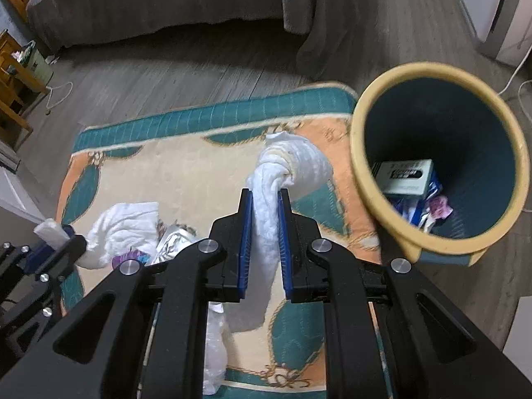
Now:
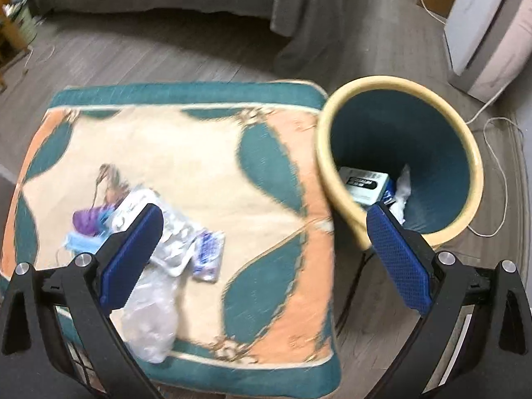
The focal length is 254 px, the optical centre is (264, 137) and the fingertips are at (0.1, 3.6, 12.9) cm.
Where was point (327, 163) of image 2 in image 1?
[366, 175]
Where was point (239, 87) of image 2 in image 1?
[261, 103]
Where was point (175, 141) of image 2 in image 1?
[204, 171]
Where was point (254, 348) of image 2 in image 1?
[305, 372]
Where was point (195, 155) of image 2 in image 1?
[226, 183]
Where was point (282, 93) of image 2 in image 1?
[307, 102]
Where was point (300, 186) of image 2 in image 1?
[339, 204]
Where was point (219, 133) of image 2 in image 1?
[248, 156]
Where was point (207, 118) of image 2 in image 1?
[232, 142]
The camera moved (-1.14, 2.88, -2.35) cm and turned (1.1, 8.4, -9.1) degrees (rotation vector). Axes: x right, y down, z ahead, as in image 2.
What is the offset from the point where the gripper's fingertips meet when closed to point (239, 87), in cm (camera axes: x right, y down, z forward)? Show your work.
Same point in image 1: (261, 103)
Lens distortion: small
With the camera's turn undone = (261, 103) rotated by (-1.1, -8.4, 9.1) degrees = (229, 105)
Disparity in y = 105 - 87 = 18 px
Pixels from centre = 105 - 137 = -32 px
Depth = (focal length * move down - pixels from centre * move ahead) / disparity = (254 * 2.88 - (-32) * (-2.35)) / 18 = (731.52 - 75.2) / 18 = 656.32 / 18 = 36.5 cm
Right of the camera = (x - centre x) * depth / focal length = (239 - 264) * 36.5 / 254 = -3.6 cm
Down from the camera = (y - centre y) * depth / focal length = (87 - 137) * 36.5 / 254 = -7.2 cm
From the fingertips = (right, down, depth) - fingertips = (-3.6, -7.2, 36.5) - (0.1, 3.6, 12.9) = (-3.7, -10.8, 23.6) cm
Would closing now pinch that exact spot? no
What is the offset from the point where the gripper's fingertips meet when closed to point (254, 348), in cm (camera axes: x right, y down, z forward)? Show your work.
Same point in image 1: (305, 372)
Lens distortion: too large to triangulate
Depth ≈ 18.8 cm
Right of the camera ≈ -1.0 cm
Down from the camera ≈ 21.0 cm
From the fingertips = (right, down, depth) - fingertips = (-1.0, 21.0, 18.8) - (0.1, 3.6, 12.9) = (-1.1, 17.4, 5.9) cm
Would closing now pinch that exact spot? no
